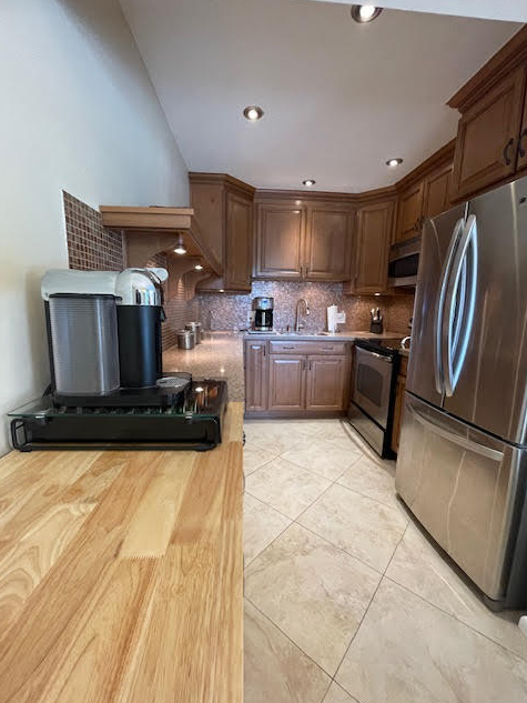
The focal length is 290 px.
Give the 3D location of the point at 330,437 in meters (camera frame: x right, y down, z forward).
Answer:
(0.61, 0.78, 2.59)

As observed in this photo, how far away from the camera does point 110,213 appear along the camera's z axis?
3.41 feet

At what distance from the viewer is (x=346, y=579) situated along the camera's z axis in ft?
4.02

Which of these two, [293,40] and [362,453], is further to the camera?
[362,453]

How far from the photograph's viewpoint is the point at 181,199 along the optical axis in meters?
2.34

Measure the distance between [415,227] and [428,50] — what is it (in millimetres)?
1344

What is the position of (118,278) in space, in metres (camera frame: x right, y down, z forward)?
(-0.39, -0.20, 0.77)

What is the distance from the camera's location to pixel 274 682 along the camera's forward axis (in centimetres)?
88

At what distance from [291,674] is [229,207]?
121 inches

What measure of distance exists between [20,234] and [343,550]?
1724mm

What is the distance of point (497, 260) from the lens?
3.52ft

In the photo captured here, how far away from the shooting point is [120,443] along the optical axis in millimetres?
698

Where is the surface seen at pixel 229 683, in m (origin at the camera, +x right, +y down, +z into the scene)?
(-0.03, 0.31, 0.27)

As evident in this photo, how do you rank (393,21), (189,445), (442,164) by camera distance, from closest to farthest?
1. (189,445)
2. (393,21)
3. (442,164)

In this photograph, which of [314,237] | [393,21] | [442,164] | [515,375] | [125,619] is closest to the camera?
[125,619]

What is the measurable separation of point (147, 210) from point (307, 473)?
1838mm

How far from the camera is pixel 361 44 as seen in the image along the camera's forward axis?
1311 mm

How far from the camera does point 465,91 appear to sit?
153 cm

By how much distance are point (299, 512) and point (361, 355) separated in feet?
4.98

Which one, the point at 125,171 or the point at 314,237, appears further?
the point at 314,237

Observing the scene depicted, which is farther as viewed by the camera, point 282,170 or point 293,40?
point 282,170

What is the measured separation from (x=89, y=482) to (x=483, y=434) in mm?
1336

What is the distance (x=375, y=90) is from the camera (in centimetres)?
158
